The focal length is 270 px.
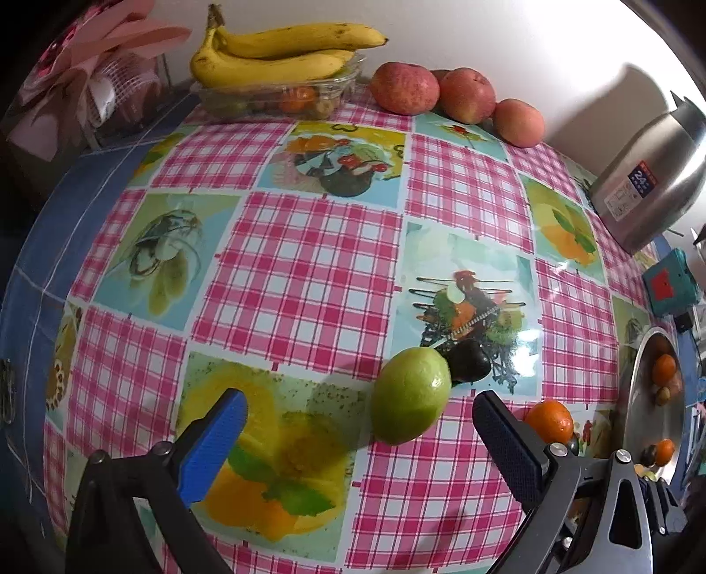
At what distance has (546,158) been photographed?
27.2 cm

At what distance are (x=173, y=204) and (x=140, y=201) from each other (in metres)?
0.051

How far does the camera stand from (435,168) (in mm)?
219

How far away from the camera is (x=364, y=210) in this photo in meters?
0.194

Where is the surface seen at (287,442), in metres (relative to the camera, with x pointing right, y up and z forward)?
(-0.040, -0.075, 0.138)

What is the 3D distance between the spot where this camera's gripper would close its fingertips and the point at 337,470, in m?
0.058

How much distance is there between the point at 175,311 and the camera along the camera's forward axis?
0.156m

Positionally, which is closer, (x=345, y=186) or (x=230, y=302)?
(x=230, y=302)

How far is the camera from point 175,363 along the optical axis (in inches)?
5.70

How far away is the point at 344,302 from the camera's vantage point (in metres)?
0.170

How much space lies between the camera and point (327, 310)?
0.167m

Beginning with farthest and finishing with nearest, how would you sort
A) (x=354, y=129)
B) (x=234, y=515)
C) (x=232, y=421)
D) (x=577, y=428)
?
(x=354, y=129), (x=577, y=428), (x=234, y=515), (x=232, y=421)

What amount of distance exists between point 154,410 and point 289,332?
0.360 feet

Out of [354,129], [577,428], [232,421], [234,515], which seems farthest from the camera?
[354,129]

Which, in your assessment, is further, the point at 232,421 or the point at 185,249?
the point at 185,249

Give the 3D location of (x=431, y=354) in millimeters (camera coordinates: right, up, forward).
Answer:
(37, -22, 131)

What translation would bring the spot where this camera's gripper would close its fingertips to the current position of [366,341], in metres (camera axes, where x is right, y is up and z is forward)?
(0.006, 0.016, 0.033)

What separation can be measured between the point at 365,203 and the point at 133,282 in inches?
7.75

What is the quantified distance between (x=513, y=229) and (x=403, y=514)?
23.8cm

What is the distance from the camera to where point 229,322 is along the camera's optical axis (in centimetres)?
15.8

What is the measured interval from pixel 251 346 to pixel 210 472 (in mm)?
92

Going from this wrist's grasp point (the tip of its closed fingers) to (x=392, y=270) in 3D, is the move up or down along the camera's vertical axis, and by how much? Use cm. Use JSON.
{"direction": "up", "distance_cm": 6.2}

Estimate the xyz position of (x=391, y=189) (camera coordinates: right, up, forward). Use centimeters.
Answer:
(2.7, 9.9, 20.5)

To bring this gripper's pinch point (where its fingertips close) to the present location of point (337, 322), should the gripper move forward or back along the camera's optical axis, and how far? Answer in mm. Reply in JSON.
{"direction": "forward", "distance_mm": 35}

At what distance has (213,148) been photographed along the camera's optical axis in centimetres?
20.9

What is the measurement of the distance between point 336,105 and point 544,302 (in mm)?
282

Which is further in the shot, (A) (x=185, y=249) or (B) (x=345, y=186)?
(B) (x=345, y=186)
